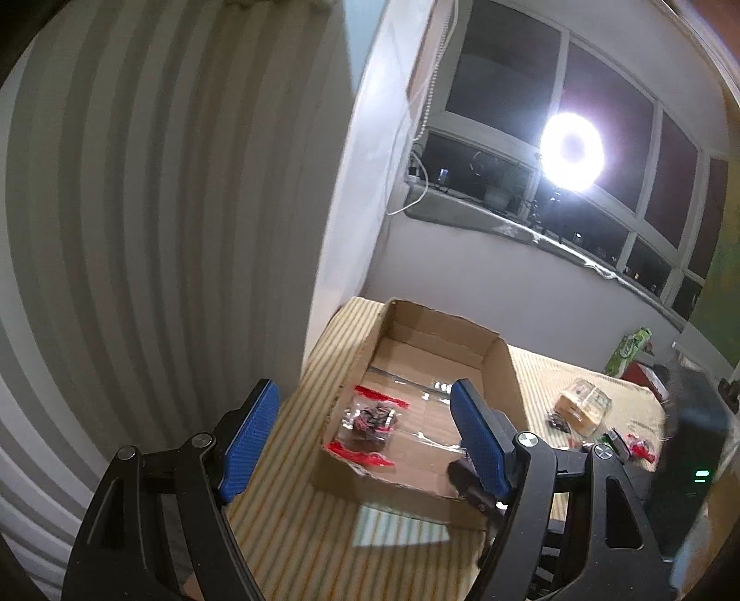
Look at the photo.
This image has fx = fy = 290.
**Question:** From this vantage point, how far off is the red-edged packet at (370, 423)? (in inches) Digits only.
**Answer:** 8.8

**Question:** Quick one: how much further out is the spot at pixel (397, 198) than the spot at pixel (246, 374)? (in inches) Digits only.
**Answer:** 19.1

**Question:** How far does the spot at pixel (356, 348) lie from the point of view of this shot? (in inches) Digits only.
**Answer:** 14.4

**Question:** Figure out the depth difference between the spot at pixel (460, 183) and the closer spot at pixel (294, 260)
(in inches) Digits only.
**Answer:** 46.1

